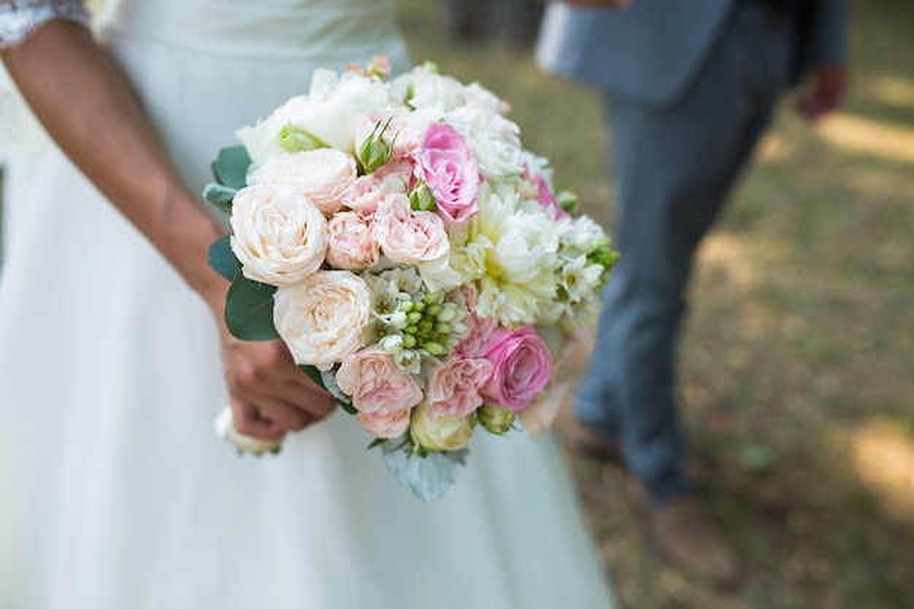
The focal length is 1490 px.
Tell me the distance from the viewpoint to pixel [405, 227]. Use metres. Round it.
Its depth is about 0.95 metres.
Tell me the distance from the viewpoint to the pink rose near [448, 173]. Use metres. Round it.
Its depth is about 0.98 metres.
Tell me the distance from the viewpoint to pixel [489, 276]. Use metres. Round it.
Its depth is about 0.99 metres.
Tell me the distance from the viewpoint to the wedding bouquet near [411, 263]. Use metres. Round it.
Its depth is about 0.96 metres.
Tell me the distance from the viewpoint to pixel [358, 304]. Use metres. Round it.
Its depth is about 0.95 metres.
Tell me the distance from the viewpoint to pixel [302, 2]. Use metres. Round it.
Its depth is about 1.21 metres.
